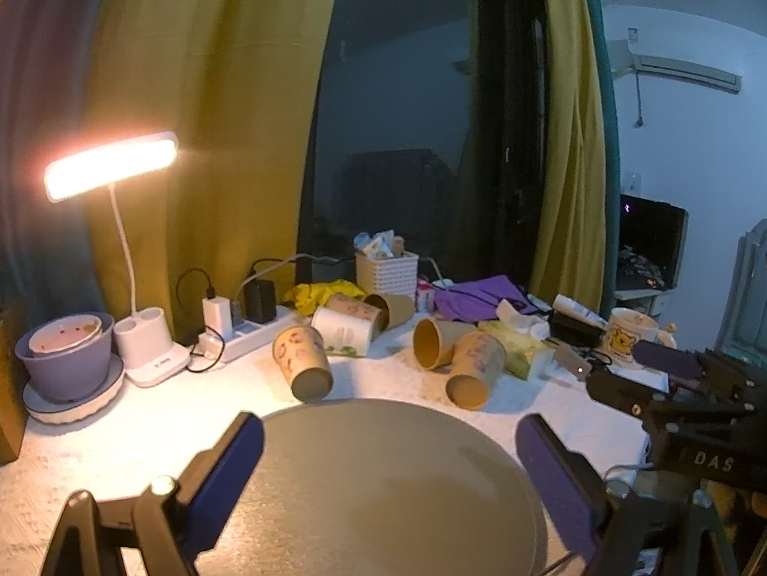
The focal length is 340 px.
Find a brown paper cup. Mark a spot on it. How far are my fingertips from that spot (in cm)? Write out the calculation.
Where the fingertips would meet: at (385, 415), depth ~ 13.1 cm
Brown paper cup: at (299, 349), depth ~ 39.7 cm
Ahead = object depth - fingertip depth = 39.7 - 13.1 = 26.6 cm
Right of the fingertips ~ -10.4 cm
Down from the fingertips ~ -0.9 cm
Distance = sqrt(ahead**2 + right**2 + down**2) = sqrt(26.6**2 + (-10.4)**2 + (-0.9)**2) = 28.6 cm
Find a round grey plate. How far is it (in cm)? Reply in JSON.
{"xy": [375, 513], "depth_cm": 24.9}
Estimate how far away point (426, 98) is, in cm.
87.1
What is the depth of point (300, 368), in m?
0.375
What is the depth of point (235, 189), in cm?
45.7
